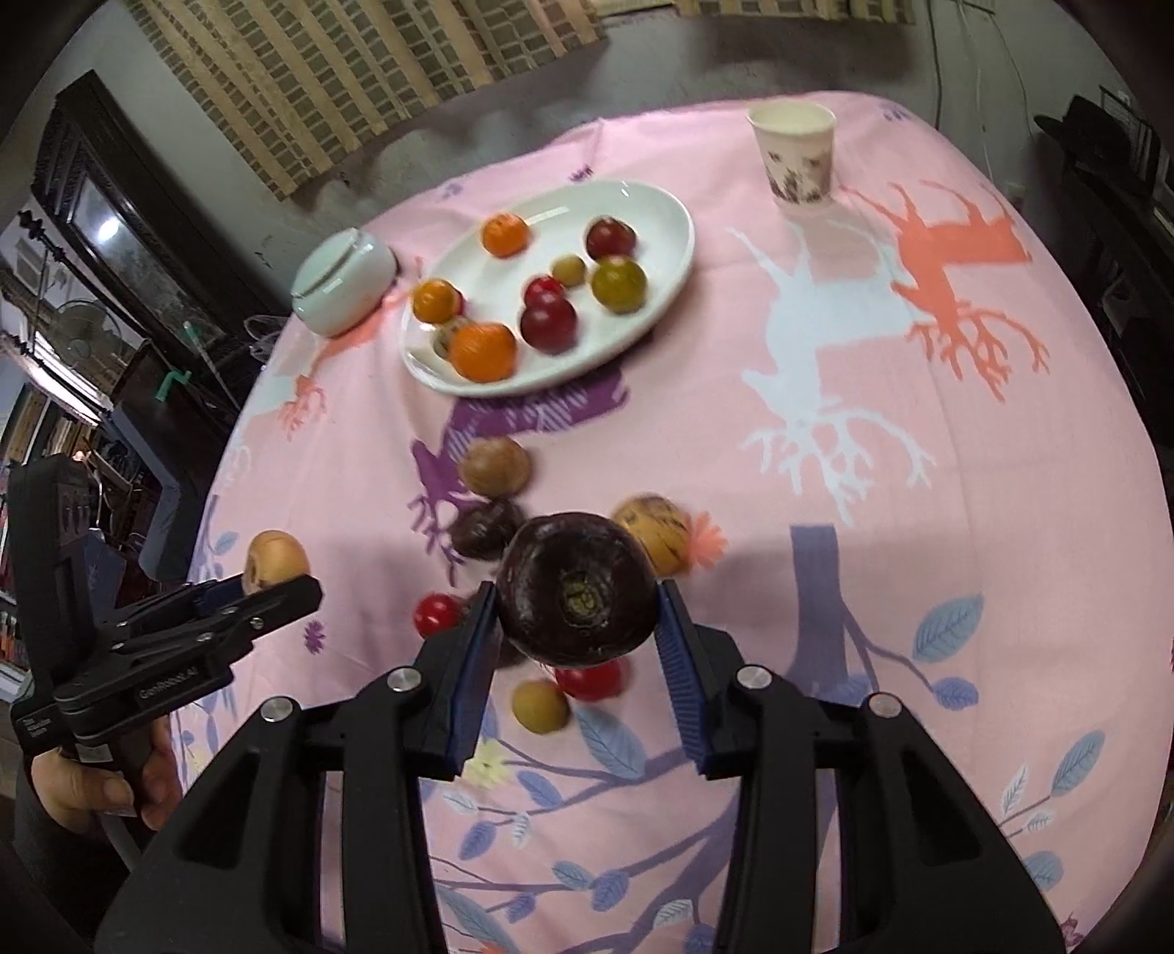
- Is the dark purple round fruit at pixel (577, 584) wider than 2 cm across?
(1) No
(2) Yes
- 2
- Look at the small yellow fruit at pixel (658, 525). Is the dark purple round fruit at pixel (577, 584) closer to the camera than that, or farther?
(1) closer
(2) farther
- 1
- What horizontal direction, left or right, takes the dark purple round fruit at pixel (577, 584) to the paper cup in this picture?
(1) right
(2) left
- 1
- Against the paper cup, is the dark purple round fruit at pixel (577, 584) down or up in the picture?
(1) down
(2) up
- 1
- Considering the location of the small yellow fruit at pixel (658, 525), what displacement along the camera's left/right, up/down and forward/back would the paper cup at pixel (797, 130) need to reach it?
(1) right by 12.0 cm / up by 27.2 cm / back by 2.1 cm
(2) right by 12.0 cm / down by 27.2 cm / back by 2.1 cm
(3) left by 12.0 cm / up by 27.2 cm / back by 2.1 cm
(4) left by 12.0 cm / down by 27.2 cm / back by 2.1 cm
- 4
